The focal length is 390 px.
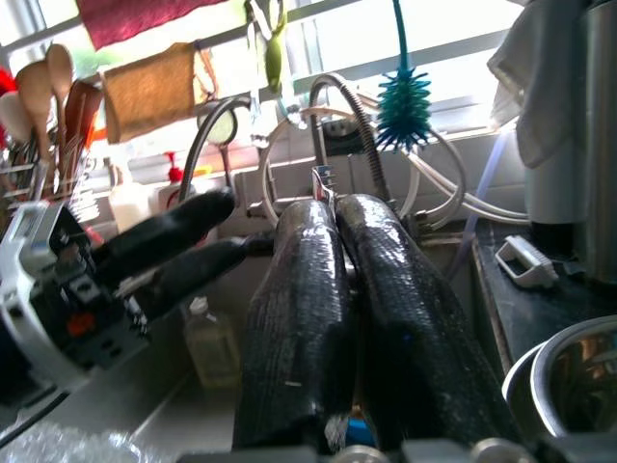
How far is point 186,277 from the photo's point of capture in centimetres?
24.5

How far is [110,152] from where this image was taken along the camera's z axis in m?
0.71

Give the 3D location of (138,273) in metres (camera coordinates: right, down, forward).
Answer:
(-0.098, 0.028, 0.218)

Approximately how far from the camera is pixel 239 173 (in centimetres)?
67.5

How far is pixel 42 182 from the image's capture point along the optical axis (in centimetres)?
67.4

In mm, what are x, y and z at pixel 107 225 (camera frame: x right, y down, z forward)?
(-406, 3, 761)

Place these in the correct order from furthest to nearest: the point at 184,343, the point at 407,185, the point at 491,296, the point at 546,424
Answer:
the point at 184,343, the point at 407,185, the point at 491,296, the point at 546,424

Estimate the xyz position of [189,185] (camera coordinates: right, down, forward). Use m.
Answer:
(-0.166, -0.052, 0.525)

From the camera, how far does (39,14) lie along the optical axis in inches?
26.54

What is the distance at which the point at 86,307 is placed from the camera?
194mm

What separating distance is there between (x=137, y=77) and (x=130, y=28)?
2.97 inches

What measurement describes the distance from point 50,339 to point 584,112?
415 millimetres

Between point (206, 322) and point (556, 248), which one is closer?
point (556, 248)

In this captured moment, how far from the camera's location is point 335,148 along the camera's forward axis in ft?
1.98

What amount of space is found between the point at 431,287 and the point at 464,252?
48.5 centimetres

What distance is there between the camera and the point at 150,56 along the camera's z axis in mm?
626

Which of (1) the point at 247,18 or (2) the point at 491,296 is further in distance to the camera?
(1) the point at 247,18

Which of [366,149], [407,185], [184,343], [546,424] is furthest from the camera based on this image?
[184,343]

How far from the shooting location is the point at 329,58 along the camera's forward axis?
635 mm

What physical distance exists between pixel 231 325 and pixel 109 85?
461mm

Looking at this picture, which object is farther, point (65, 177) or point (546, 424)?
point (65, 177)

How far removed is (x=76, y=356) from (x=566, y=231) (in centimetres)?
44.5

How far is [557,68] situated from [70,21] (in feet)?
2.28
